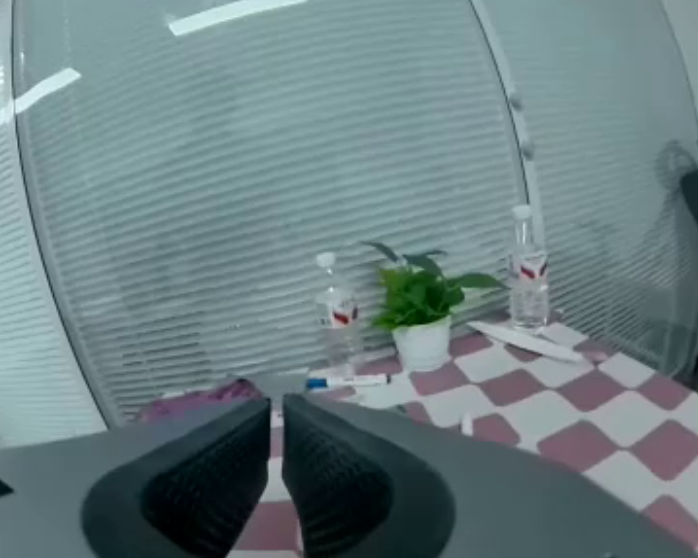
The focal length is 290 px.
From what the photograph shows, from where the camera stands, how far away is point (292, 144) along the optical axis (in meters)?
0.517

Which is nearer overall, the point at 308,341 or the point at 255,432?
the point at 255,432

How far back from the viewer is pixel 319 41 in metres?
0.476

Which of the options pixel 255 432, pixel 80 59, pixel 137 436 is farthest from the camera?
pixel 80 59

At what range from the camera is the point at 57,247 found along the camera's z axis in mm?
449

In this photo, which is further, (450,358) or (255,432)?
(450,358)

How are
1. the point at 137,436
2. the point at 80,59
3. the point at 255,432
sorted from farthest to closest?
1. the point at 80,59
2. the point at 255,432
3. the point at 137,436

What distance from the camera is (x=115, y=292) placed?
504mm

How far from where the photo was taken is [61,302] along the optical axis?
0.468m

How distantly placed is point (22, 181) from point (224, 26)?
0.574 metres

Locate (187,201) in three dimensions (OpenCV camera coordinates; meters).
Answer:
(-0.310, -0.151, 0.498)

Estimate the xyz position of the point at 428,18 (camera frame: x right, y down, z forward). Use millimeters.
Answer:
(205, -552, 510)

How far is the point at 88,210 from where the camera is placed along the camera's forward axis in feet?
1.479

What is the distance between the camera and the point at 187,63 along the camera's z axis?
428mm

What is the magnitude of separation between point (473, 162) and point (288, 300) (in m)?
0.490

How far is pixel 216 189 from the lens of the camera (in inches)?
19.92

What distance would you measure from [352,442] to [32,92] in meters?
0.894

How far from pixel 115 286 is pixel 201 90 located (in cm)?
45.6

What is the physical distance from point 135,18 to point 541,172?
0.983 meters

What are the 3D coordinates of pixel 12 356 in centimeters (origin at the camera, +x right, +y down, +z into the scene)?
(-84.9, 23.8, 44.6)

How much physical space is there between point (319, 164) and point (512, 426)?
0.518 m

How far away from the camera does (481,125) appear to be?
59.1 centimetres
